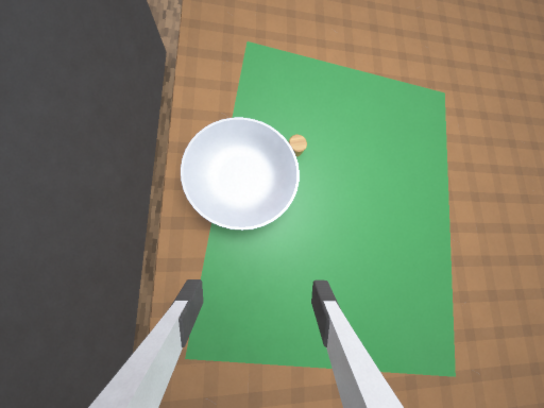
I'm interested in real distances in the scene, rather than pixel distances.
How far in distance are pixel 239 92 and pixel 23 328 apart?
633 mm

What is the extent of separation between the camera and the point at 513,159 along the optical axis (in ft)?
1.301

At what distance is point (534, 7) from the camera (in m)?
0.493

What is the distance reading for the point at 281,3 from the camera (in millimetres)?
378

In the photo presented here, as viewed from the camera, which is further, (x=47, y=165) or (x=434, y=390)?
(x=47, y=165)

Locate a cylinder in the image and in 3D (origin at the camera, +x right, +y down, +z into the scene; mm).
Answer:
(298, 145), at (39, -87, 307)

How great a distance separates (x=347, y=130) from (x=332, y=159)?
0.064m

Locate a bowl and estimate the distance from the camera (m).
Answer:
(239, 173), 0.304 m

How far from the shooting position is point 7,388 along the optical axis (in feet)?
1.300

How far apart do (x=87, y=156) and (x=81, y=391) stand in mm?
663

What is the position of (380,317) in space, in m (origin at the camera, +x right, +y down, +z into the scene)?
(0.159, 0.165, 0.302)

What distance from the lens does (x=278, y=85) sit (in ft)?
1.134

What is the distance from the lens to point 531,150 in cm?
40.8

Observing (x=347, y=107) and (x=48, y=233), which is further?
(x=48, y=233)

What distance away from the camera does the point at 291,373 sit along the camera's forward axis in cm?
27.1

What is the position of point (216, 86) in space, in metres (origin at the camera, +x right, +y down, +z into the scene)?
(-0.088, -0.186, 0.328)

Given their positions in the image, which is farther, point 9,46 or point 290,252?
point 9,46

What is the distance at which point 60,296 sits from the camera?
506 mm

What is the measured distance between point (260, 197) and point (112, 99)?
71.9 centimetres
